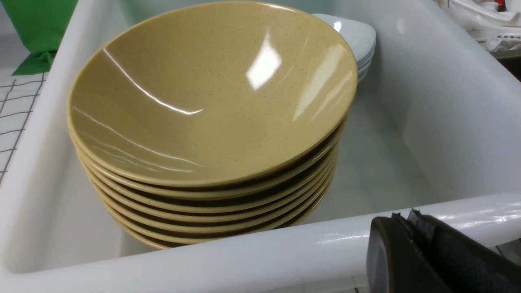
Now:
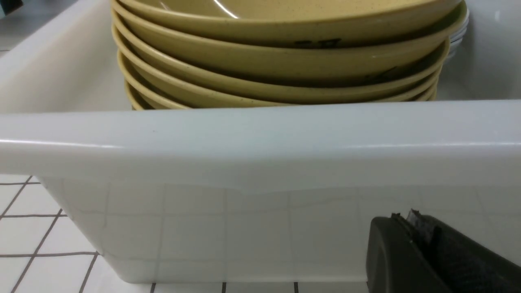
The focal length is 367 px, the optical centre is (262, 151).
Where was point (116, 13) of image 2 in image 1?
[89, 159]
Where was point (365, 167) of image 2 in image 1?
[277, 281]
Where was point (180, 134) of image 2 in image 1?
[159, 277]
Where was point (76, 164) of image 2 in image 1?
out of view
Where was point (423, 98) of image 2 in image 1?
[325, 177]
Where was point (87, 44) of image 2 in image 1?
[60, 153]
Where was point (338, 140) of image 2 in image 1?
[259, 267]
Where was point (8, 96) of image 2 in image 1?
[20, 238]
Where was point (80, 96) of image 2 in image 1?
[65, 203]
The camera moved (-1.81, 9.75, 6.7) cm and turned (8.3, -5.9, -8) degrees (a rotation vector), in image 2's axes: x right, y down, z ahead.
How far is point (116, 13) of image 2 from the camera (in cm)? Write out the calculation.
In image 1: (89, 159)
Lens distortion: small
Corrected for the turn = (89, 159) rotated by (-8.3, 5.9, 8) degrees = (129, 190)
Disparity in y = 190 − 13 = 177 px
Pixels from centre = 190 − 151 = 39 px
Depth = (focal length × move down − pixels from centre × move ahead) ÷ disparity = (367 × 9.75 − 39 × 6.7) ÷ 177 = (3578.25 − 261.3) ÷ 177 = 3316.95 ÷ 177 = 18.7 cm
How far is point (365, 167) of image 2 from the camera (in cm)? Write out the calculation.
In image 1: (277, 281)
Lens distortion: small
Corrected for the turn = (277, 281) rotated by (-8.3, 5.9, 8) degrees = (294, 349)
Disparity in y = 349 − 167 = 182 px
Pixels from centre = 349 − 151 = 198 px
Depth = (focal length × move down − pixels from centre × move ahead) ÷ disparity = (367 × 9.75 − 198 × 6.7) ÷ 182 = (3578.25 − 1326.6) ÷ 182 = 2251.65 ÷ 182 = 12.4 cm
